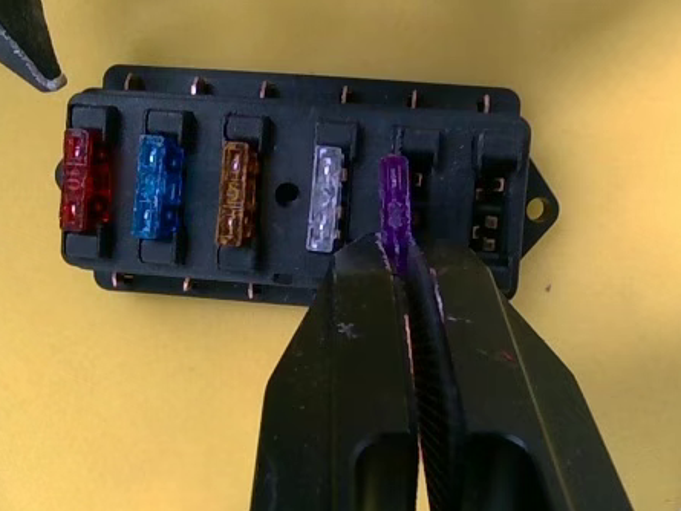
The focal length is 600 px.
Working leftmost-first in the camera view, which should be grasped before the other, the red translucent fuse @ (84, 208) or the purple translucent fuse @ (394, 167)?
The red translucent fuse.
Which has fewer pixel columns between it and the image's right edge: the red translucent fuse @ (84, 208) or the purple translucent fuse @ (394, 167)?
The purple translucent fuse.
